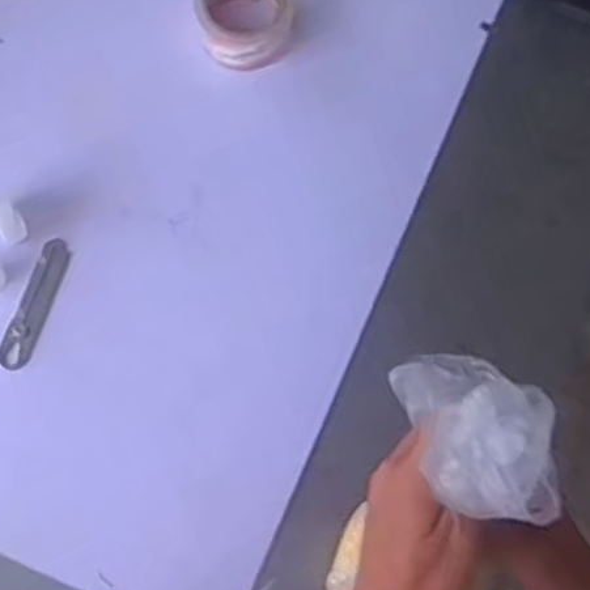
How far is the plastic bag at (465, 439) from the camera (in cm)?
41.3
